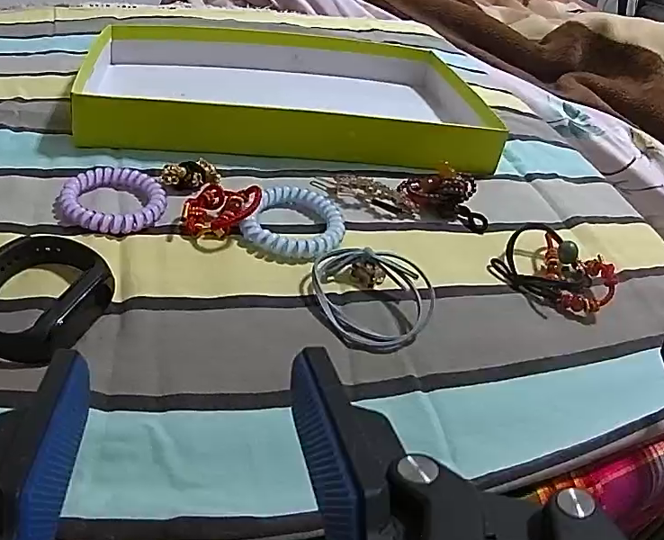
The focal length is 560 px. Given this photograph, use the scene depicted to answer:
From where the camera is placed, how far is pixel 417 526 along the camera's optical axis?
75 millimetres

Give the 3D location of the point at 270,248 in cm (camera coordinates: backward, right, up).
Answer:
(-25.1, -2.8, 1.0)

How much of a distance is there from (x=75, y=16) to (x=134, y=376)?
1.516 feet

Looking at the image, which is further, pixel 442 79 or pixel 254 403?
pixel 442 79

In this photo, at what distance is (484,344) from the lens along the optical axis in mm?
236

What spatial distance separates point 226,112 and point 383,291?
0.135m

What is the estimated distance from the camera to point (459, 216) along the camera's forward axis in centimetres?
31.8

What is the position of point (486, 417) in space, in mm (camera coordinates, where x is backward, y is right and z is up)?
(-203, 61, -56)

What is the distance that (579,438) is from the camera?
19.9 cm

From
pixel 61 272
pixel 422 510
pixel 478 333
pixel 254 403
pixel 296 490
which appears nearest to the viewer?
pixel 422 510

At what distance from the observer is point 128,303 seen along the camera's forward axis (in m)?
0.210

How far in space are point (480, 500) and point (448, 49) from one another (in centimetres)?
58.9

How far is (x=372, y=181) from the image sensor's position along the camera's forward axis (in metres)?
0.319

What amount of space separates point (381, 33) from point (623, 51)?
17.50 inches

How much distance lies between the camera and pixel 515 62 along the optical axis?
0.789 meters

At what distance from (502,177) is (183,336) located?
0.251m

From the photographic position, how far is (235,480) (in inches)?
6.38

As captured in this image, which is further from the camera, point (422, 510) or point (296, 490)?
point (296, 490)

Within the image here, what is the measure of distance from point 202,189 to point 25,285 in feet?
0.368

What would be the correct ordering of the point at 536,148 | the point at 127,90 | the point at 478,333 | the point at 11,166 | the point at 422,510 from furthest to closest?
the point at 536,148
the point at 127,90
the point at 11,166
the point at 478,333
the point at 422,510

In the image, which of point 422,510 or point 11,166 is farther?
point 11,166

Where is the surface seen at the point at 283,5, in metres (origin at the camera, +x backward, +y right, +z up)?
(-0.748, -0.056, 0.385)

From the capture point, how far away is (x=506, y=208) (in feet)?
1.103
